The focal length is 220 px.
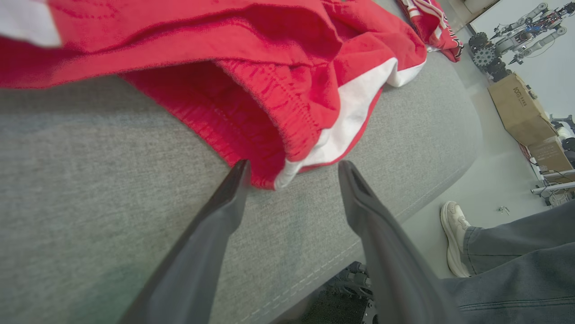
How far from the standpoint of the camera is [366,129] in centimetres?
18.1

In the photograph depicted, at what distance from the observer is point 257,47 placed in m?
0.09

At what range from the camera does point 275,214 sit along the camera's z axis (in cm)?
12.0

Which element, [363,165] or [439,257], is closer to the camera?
[363,165]

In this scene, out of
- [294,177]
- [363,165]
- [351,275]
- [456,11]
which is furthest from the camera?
[456,11]

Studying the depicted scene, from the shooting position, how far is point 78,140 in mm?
79

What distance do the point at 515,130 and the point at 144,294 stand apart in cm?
291.6

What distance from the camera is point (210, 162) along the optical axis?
0.343ft

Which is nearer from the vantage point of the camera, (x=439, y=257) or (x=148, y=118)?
(x=148, y=118)

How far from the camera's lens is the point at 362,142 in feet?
0.57

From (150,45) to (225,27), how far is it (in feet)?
0.09

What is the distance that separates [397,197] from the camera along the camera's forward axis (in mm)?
193

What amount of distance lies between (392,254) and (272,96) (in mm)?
67

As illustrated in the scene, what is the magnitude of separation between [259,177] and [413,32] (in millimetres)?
260

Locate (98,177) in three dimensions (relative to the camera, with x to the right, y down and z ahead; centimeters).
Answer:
(-7.3, 1.0, 8.0)

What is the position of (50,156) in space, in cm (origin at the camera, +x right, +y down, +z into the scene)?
(-8.6, 0.2, 7.3)

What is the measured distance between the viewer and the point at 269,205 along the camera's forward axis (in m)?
0.12

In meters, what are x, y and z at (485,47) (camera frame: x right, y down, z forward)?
(2.219, -1.160, 2.380)

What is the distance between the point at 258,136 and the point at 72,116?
7.5 cm

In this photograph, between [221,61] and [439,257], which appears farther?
[439,257]

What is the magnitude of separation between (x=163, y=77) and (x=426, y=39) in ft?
1.18

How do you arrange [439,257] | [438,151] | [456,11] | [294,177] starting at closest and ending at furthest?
1. [294,177]
2. [438,151]
3. [439,257]
4. [456,11]

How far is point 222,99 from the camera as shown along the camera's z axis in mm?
108
